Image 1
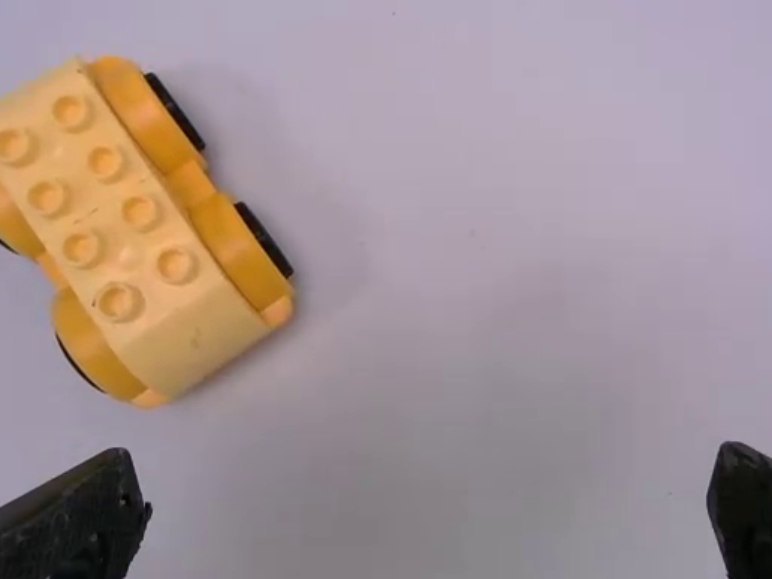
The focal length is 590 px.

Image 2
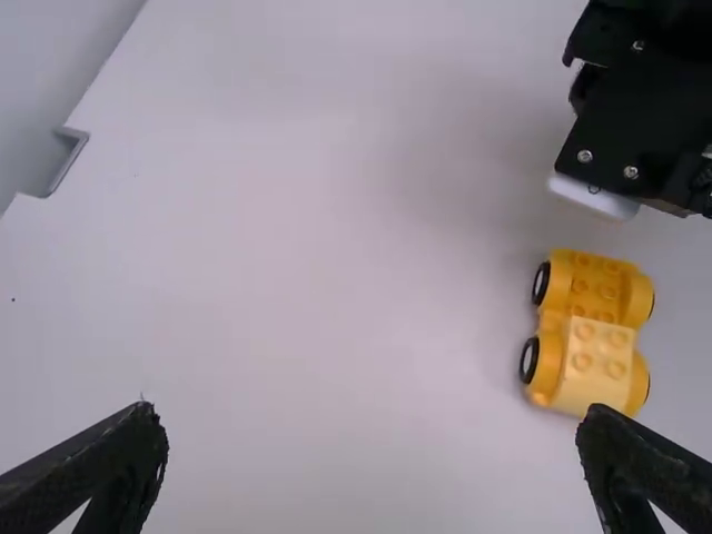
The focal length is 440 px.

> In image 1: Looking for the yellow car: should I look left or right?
left
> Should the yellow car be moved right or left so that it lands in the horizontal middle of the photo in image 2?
left
